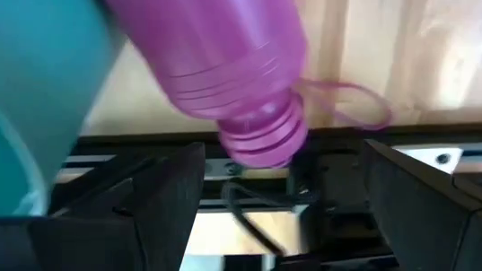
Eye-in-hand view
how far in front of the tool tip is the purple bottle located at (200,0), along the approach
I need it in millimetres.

16 mm along the approach axis.

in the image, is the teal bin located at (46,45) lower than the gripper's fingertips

No.

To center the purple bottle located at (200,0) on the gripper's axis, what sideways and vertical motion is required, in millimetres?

The sideways and vertical offset from the gripper's axis to the purple bottle located at (200,0) is 33 mm to the left and 55 mm up.

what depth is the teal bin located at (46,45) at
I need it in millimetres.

The camera is 93 mm from the teal bin located at (46,45).

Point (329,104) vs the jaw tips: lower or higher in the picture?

In the picture, point (329,104) appears higher than the jaw tips.

